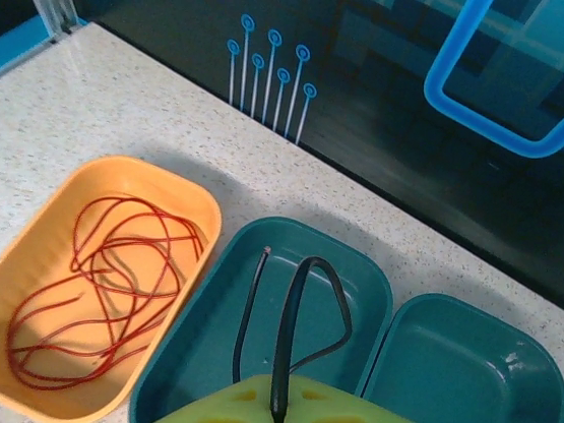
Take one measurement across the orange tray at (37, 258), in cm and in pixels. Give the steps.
Physical span ≈ 24.3 cm
Edges: (9, 406), (155, 167)
Span in the image = sqrt((155 - 9)^2 + (406 - 167)^2) = 280 px
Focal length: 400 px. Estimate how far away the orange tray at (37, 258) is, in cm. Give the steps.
Depth = focal length * physical span / span in the image = 400 * 24.3 / 280 = 34.7 cm
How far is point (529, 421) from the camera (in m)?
0.364
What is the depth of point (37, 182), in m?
0.461
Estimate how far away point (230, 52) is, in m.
0.484
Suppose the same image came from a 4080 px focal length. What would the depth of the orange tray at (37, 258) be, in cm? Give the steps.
Depth = focal length * physical span / span in the image = 4080 * 24.3 / 280 = 354.1 cm
